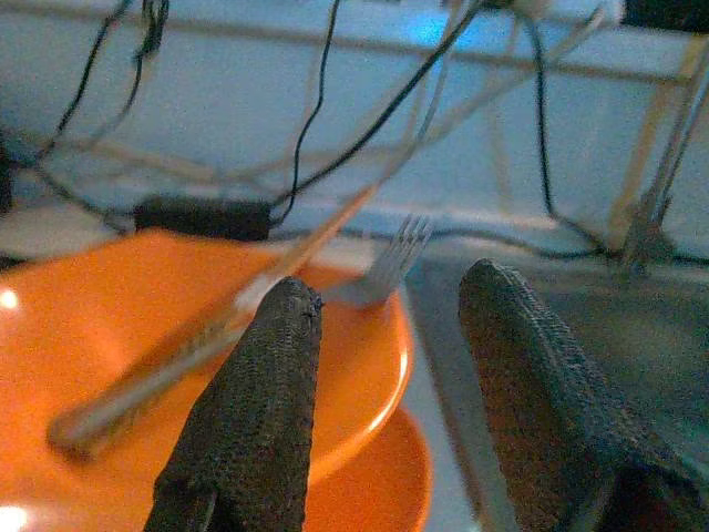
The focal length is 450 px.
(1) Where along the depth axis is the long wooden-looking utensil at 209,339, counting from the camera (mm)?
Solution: 213
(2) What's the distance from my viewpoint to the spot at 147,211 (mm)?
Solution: 439
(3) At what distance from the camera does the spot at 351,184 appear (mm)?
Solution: 495
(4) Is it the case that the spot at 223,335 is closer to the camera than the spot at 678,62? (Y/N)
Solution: Y
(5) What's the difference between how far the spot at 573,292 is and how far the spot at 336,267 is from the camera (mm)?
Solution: 192
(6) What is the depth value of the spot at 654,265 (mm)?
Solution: 514
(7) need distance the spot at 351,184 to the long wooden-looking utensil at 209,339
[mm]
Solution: 315
